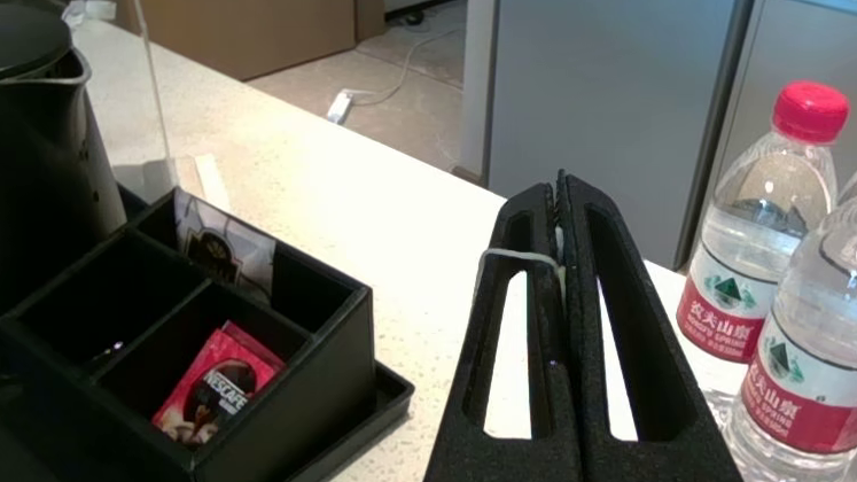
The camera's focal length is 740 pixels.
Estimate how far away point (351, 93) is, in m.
2.734
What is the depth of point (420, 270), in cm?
55.0
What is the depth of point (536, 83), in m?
1.785
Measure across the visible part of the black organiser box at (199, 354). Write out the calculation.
Physical span ≈ 15.2 cm
Endpoints: (82, 443), (321, 262)
Span in pixels = √((321 - 82)² + (443 - 262)²) = 300 px
